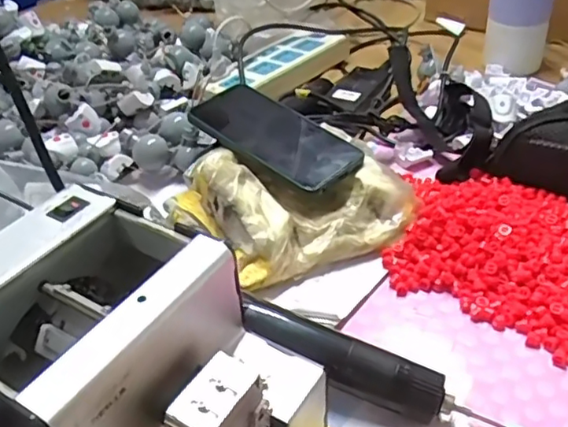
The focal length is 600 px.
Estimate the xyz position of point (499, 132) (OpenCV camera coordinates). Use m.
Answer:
(0.237, -0.088, 0.663)

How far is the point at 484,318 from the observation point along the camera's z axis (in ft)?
1.508

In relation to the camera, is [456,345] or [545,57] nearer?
[456,345]

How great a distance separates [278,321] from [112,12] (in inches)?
30.58

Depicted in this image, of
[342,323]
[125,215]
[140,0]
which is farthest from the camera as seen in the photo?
[140,0]

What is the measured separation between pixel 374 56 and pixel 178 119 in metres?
0.434

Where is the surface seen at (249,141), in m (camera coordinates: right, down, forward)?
(-0.033, -0.069, 0.580)

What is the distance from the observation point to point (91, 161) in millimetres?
620

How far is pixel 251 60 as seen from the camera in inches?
34.37

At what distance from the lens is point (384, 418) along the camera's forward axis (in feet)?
1.293

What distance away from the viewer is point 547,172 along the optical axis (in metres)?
0.577

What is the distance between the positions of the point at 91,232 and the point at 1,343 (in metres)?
0.078

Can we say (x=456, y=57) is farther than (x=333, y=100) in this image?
Yes

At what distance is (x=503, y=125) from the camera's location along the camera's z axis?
669 mm

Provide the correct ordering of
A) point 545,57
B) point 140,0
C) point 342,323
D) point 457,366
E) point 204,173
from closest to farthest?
1. point 457,366
2. point 342,323
3. point 204,173
4. point 545,57
5. point 140,0

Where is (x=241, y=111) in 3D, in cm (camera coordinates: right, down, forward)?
(-4.3, -10.4, 61.6)

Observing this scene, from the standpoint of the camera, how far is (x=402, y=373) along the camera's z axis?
0.386 m

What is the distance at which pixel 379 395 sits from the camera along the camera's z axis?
386mm

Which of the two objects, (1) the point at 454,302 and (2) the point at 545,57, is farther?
(2) the point at 545,57

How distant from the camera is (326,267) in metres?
0.504

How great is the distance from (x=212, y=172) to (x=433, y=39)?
1.852ft

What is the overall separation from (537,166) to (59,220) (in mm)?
440
